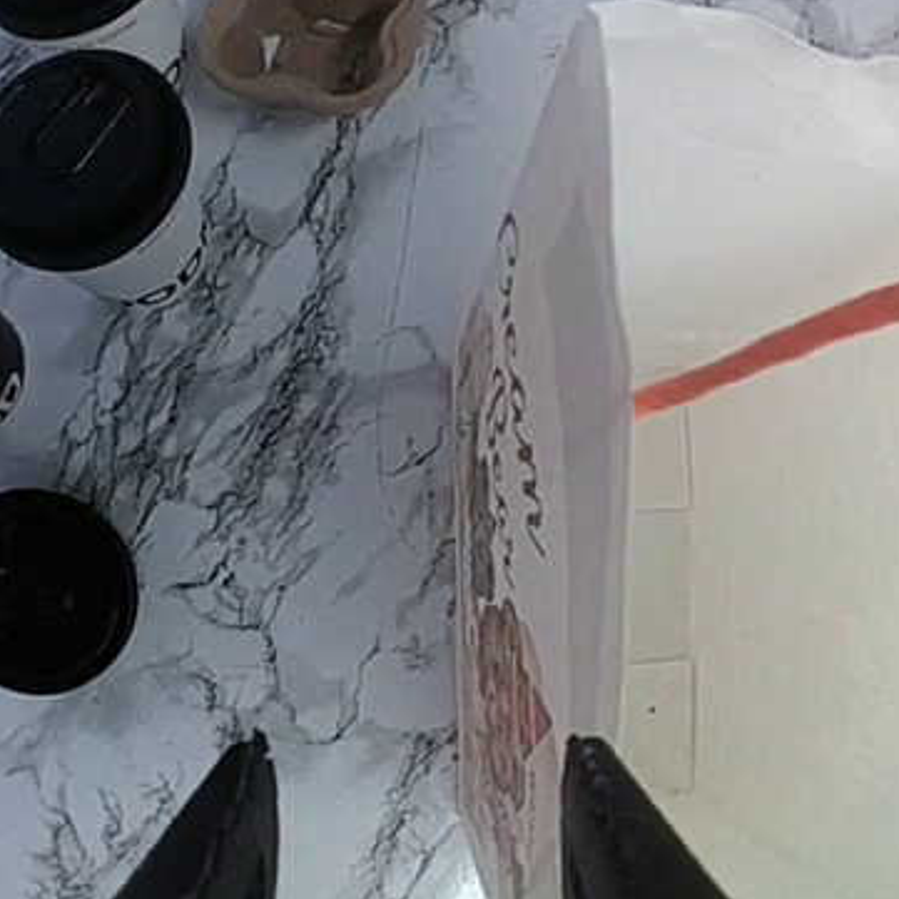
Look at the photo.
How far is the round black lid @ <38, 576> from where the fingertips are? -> about 11.8 in
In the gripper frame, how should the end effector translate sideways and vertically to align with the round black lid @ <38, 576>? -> left 6.6 in, down 5.8 in
